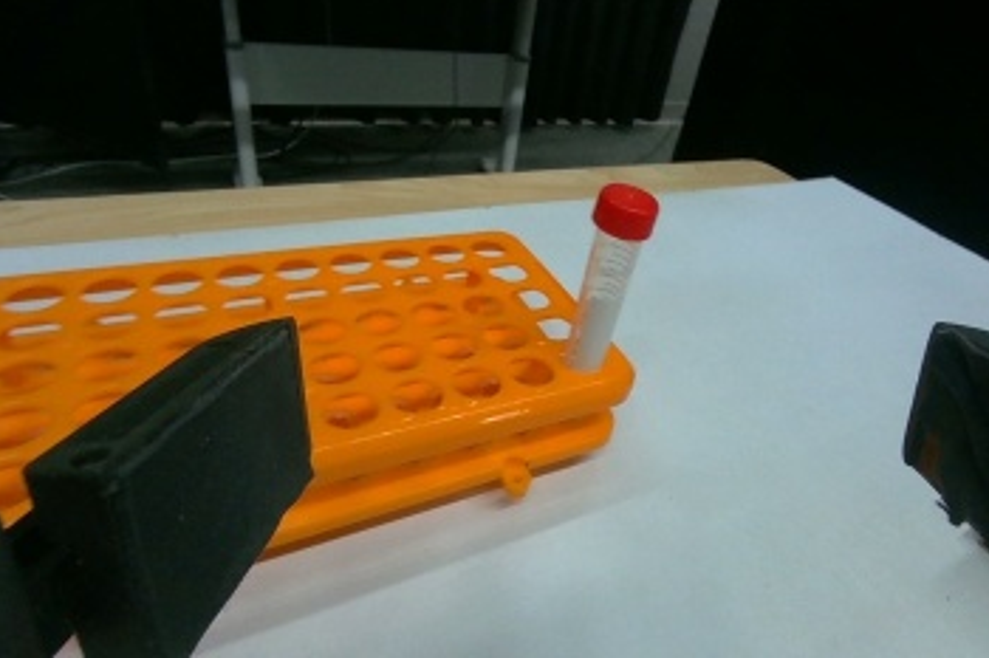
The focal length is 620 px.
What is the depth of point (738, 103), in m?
1.44
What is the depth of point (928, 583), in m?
0.24
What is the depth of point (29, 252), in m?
0.32
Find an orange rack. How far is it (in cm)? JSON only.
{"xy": [450, 408], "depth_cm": 21.1}
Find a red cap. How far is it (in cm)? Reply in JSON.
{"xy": [625, 210], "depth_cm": 19.8}
